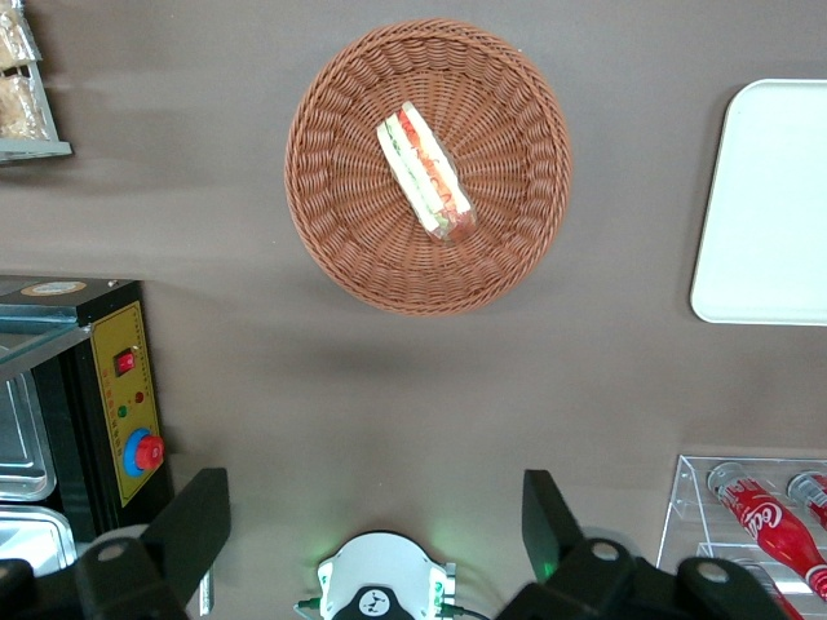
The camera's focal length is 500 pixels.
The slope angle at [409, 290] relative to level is 55 degrees.
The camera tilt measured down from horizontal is 73 degrees.
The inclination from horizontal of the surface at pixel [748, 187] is 0 degrees.
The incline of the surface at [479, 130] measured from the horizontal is 4 degrees.
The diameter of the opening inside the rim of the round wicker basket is 0.275 m.
